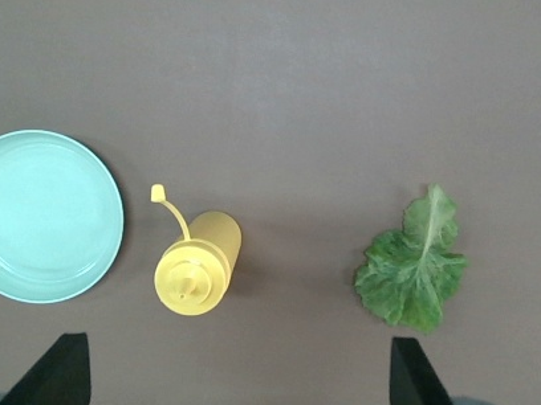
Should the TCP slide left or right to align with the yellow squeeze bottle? Left
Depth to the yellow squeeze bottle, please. About 42.6 cm
